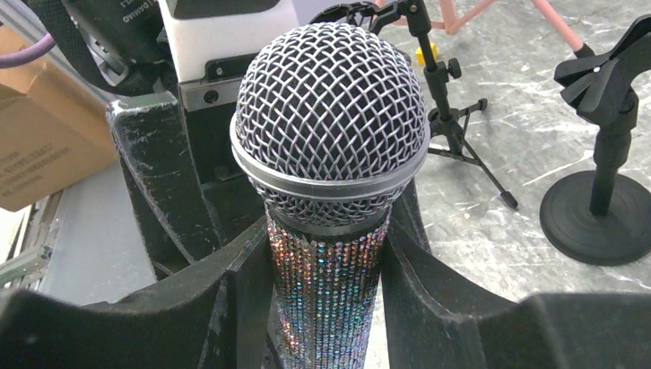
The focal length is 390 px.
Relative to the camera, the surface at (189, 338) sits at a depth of 6.6 centimetres.
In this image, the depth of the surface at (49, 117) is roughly 78.7 centimetres.
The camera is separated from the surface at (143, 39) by 19.1 centimetres.
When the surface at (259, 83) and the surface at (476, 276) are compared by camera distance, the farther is the surface at (476, 276).
